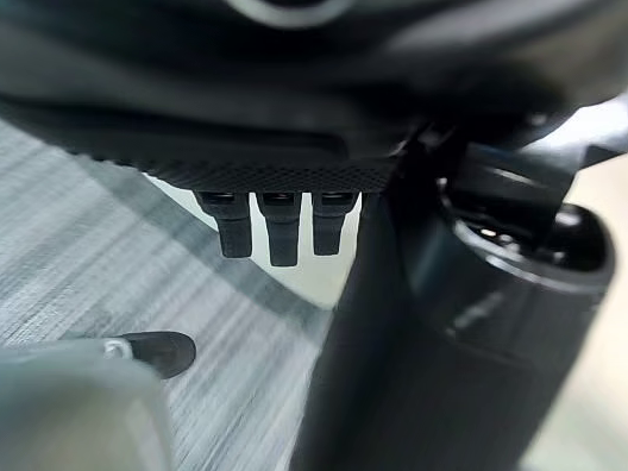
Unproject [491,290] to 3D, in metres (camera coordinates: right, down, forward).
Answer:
(0.028, 0.009, 0.056)

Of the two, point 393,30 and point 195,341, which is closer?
point 393,30

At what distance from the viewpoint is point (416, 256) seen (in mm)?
62

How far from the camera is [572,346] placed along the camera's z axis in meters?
0.059

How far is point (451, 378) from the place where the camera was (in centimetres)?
6.3

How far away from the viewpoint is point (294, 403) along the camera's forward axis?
1.959 ft

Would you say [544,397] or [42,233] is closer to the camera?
[544,397]

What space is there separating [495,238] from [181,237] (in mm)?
613

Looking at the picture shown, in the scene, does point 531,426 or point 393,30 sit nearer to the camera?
point 393,30

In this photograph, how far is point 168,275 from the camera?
1.946 ft

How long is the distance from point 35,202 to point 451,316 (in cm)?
68.5

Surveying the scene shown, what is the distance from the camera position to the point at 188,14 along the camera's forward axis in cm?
4.3

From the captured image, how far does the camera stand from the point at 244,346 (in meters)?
0.597

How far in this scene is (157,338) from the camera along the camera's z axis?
0.552 m

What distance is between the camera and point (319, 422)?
8.6 centimetres

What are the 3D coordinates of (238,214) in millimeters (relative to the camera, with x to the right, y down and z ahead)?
(-29, -8, 137)

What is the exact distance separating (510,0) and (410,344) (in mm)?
53

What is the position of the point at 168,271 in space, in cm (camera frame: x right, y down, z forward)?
(-23.8, 5.9, 59.5)

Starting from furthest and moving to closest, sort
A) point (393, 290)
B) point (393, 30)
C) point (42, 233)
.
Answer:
point (42, 233)
point (393, 290)
point (393, 30)

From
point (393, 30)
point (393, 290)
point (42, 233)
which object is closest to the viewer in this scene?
point (393, 30)

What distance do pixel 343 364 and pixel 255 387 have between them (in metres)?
0.558

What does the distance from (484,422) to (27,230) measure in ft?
2.215

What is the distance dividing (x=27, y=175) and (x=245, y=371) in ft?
1.522
